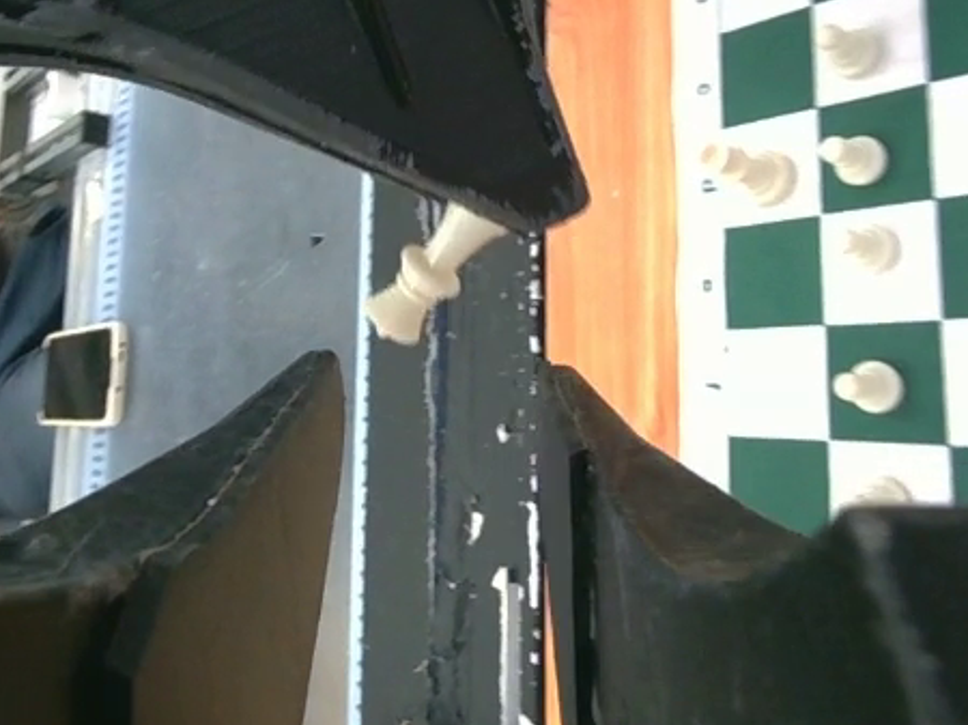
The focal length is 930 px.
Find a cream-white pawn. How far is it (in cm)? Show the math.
Location: (426, 282)
Edges: (403, 251), (457, 294)
Span in the image = √((457 − 403)² + (294 − 251)²) = 69 px
Actual span ≈ 1.3 cm
Depth = focal length × actual span / span in the image = 930 × 1.3 / 69 = 17.5 cm
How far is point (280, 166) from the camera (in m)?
0.572
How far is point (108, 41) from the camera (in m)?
0.120
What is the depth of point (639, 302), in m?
0.361
